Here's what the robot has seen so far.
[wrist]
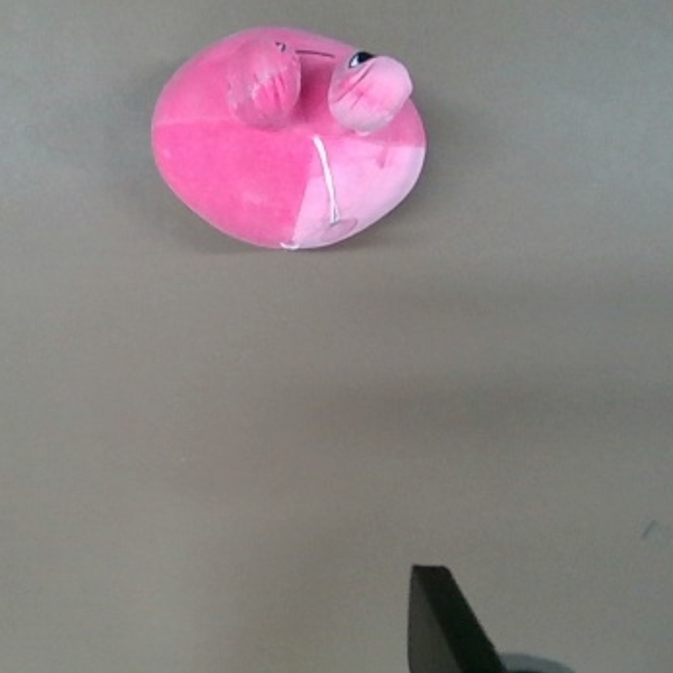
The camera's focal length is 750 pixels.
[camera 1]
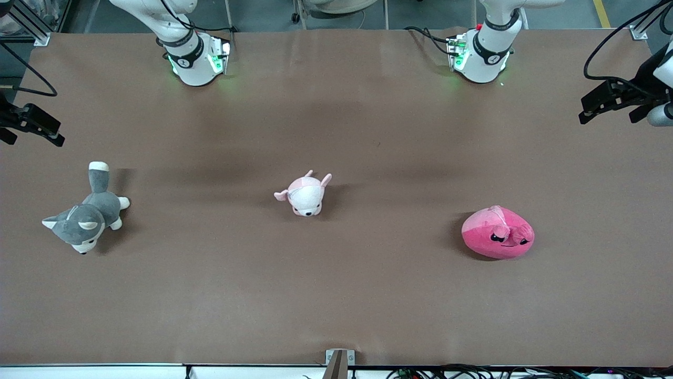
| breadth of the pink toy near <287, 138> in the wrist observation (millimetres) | 186 |
